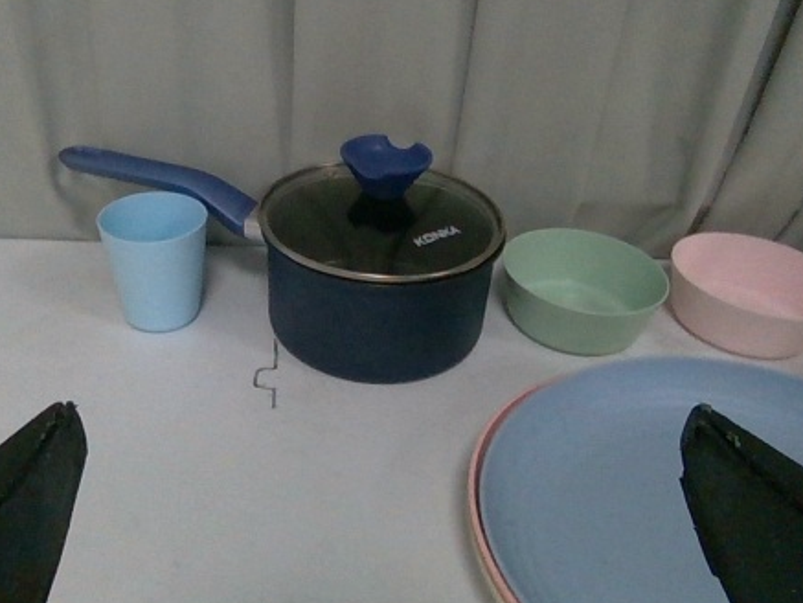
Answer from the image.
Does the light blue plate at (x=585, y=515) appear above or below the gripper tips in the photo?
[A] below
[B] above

A

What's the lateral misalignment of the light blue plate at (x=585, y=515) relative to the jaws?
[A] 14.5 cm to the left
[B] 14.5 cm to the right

B

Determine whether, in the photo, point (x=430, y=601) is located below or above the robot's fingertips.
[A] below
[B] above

A

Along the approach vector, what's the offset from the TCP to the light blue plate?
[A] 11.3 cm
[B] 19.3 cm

B

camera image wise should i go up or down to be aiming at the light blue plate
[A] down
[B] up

A

